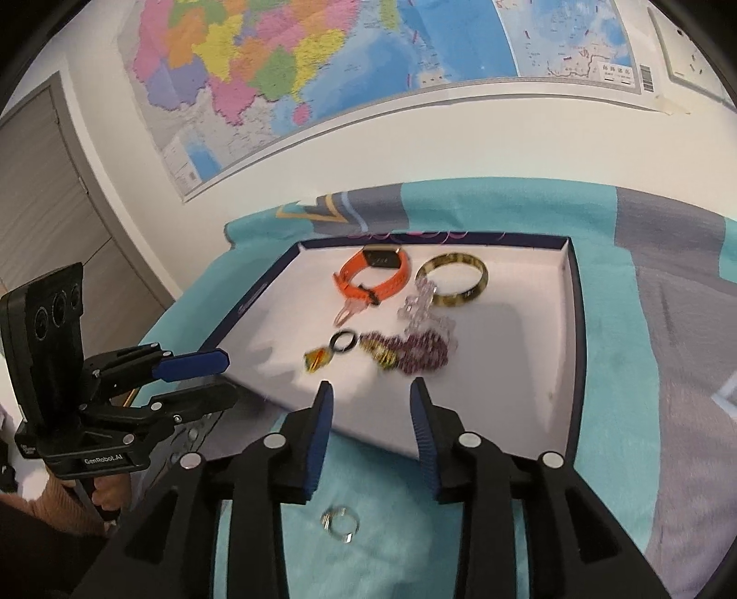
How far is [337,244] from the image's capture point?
0.308 meters

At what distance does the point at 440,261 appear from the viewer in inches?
9.83

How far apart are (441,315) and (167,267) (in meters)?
1.389

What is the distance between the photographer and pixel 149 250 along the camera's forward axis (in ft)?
3.440

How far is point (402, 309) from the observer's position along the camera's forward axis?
0.739 ft

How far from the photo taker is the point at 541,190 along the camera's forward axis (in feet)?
0.766

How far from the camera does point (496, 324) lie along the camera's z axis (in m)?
0.187

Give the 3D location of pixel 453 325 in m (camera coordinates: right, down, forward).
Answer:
(0.056, 0.005, 0.184)

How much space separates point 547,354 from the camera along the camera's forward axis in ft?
0.510

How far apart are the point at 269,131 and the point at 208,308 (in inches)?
11.34

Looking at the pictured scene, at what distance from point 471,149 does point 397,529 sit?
0.340 meters

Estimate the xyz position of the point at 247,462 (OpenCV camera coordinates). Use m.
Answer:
(-0.033, 0.039, 0.065)

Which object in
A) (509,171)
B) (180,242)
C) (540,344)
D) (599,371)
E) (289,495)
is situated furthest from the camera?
(180,242)

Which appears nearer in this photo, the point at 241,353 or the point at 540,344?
the point at 540,344

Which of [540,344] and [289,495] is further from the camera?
[540,344]

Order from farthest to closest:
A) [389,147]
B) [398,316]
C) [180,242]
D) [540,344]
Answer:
[180,242], [389,147], [398,316], [540,344]

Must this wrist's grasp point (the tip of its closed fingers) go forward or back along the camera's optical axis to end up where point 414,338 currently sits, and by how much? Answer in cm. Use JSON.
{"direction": "forward", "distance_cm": 6.1}

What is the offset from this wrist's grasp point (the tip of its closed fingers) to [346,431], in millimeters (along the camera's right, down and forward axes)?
(-13, 22, 10)

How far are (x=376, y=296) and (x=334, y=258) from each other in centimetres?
10.7

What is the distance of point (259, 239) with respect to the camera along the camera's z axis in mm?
508

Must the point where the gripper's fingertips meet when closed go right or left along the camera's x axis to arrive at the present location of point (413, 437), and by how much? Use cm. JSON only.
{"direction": "right", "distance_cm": 2.4}

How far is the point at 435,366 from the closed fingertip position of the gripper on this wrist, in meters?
0.058

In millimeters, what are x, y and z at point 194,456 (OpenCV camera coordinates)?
(-51, 40, 64)

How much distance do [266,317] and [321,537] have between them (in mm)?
221

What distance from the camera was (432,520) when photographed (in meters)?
0.115

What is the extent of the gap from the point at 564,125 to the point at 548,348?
0.739ft

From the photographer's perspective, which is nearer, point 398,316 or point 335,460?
point 335,460
